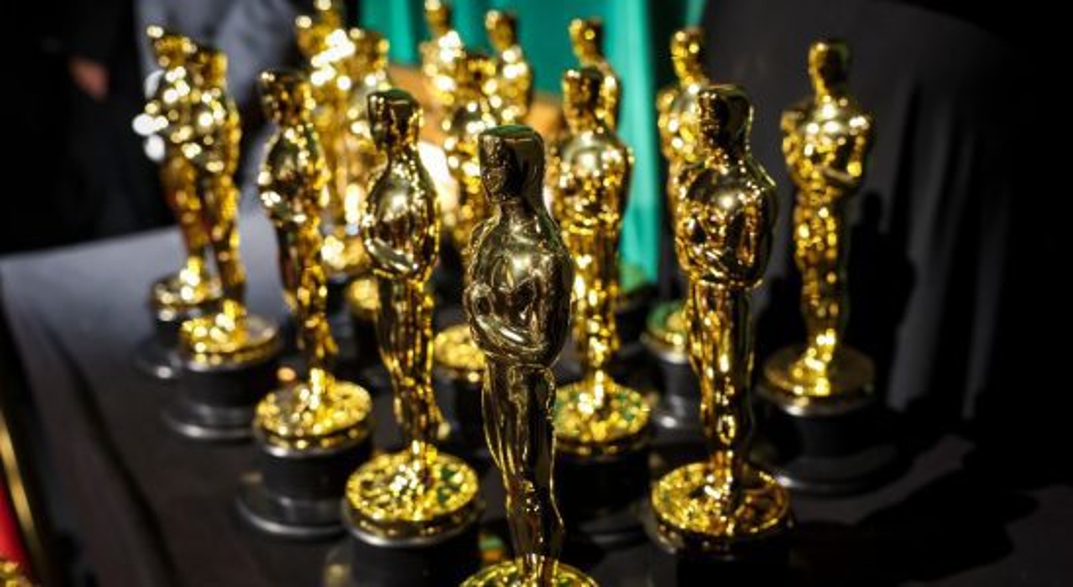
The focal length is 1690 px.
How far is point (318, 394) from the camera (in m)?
1.332
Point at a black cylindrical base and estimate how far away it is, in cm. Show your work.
Position in the image: (827, 445)
Edge pixels: (758, 437), (901, 454)
Apparent span = sqrt((901 - 758)**2 + (454 - 437)**2) = 144 px
True span ~ 11.2 cm
Distance from the camera = focal length * true span / apparent span = 1690 * 11.2 / 144 = 131.4 cm
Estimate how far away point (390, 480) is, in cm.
121.1
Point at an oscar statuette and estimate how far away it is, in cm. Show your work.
Position in the image: (721, 357)
Edge pixels: (709, 584), (729, 87)
Apparent span = sqrt((729 - 709)**2 + (584 - 87)**2) = 497 px
True span ~ 33.5 cm
Distance from the camera = focal length * true span / apparent span = 1690 * 33.5 / 497 = 113.9 cm
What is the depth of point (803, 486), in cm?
130.1
